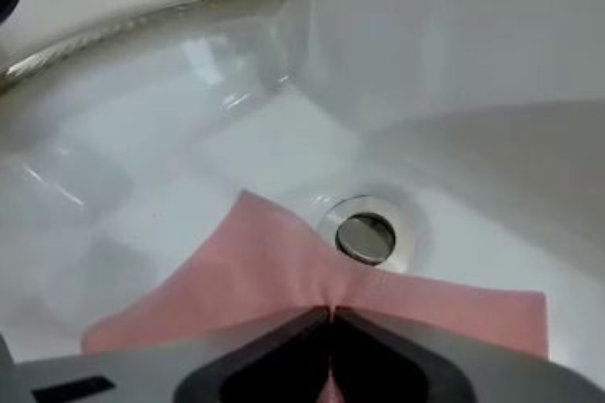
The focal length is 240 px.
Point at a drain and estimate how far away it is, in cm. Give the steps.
Location: (365, 234)
Edge pixels: (333, 211), (413, 251)
Size in the image = √((413 - 333)² + (251 - 211)²) = 89 px
Real size ≈ 5.5 cm
Depth = focal length × real size / size in the image = 240 × 5.5 / 89 = 14.8 cm
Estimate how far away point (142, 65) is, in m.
0.147
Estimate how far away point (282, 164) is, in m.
0.181
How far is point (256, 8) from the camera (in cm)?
16.4
